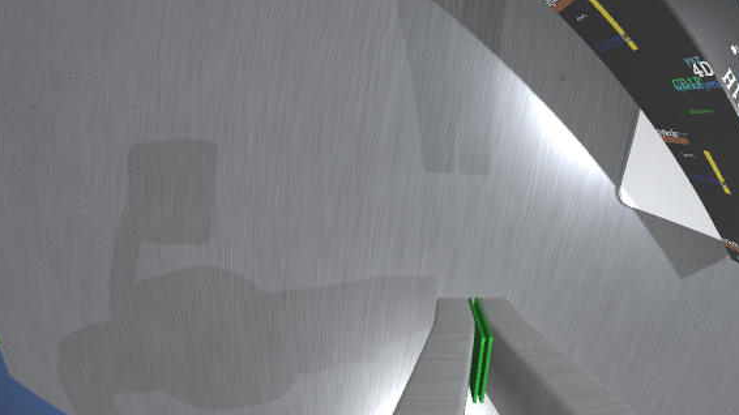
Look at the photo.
gripper pushed 0.019 meters where it points... still short of the spot at pixel (x=85, y=174)?
[A] No
[B] Yes
Answer: B
Distance between end-effector fingertips and the box at (x=705, y=54)?
[A] 0.110 meters
[B] 0.066 meters
Answer: A
What's the approach-axis offset to the spot at pixel (x=93, y=298) from the fingertips?
[A] 0.017 meters
[B] 0.008 meters
[C] 0.034 meters
[D] 0.004 meters
Answer: C
You're looking through the wrist camera. How would you move to aim straight at the spot at pixel (x=85, y=174)?
[A] left: 0.183 meters, up: 0.053 meters
[B] right: 0.183 meters, down: 0.053 meters
[C] right: 0.183 meters, up: 0.053 meters
[D] left: 0.183 meters, down: 0.053 meters
Answer: A
